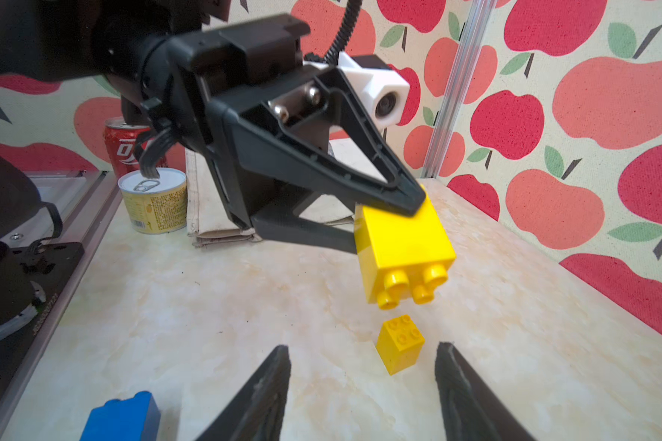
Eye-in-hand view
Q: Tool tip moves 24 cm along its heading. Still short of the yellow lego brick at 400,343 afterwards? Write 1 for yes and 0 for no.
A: 0
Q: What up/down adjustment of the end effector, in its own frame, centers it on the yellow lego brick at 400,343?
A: down: 12.1 cm
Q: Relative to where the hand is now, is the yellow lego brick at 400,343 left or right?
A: right
